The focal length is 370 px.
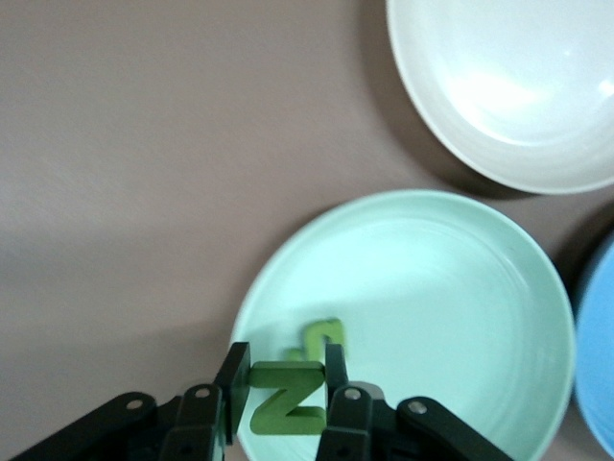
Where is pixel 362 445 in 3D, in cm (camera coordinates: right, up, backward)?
(1.3, -5.1, -8.9)

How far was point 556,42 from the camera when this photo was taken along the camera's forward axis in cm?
21.7

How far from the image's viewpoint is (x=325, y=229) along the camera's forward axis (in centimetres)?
19.1

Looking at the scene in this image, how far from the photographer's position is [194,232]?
20.6 centimetres

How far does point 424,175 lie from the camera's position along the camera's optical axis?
218mm

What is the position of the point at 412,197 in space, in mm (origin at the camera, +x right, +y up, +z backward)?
(53, 19, -192)

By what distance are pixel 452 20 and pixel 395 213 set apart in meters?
0.115

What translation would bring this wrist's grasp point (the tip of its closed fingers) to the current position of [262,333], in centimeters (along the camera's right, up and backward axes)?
(-1.6, 0.8, -4.0)

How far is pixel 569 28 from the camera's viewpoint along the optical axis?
0.711 ft

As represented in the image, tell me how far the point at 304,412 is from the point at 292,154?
0.131m

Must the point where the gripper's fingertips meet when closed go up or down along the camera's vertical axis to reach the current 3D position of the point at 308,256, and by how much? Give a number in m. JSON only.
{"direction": "up", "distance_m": 0.050}

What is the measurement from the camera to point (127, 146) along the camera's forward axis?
19.7 centimetres

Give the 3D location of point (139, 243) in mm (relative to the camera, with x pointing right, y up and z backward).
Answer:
(-93, -5, -202)

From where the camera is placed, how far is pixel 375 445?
10.6cm

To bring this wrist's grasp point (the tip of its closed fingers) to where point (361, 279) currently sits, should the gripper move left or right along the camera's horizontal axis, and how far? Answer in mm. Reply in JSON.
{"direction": "right", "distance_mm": 40}

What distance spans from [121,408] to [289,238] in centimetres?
12.2

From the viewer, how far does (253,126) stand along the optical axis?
0.204 metres

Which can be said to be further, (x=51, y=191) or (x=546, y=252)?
(x=546, y=252)

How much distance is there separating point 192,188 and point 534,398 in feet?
0.771

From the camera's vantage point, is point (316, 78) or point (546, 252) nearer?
point (316, 78)

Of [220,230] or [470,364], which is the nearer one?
[220,230]

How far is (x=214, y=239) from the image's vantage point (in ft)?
0.680

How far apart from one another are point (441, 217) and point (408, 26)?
10.3 cm

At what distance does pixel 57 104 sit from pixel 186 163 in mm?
71

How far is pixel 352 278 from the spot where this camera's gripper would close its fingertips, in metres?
0.071
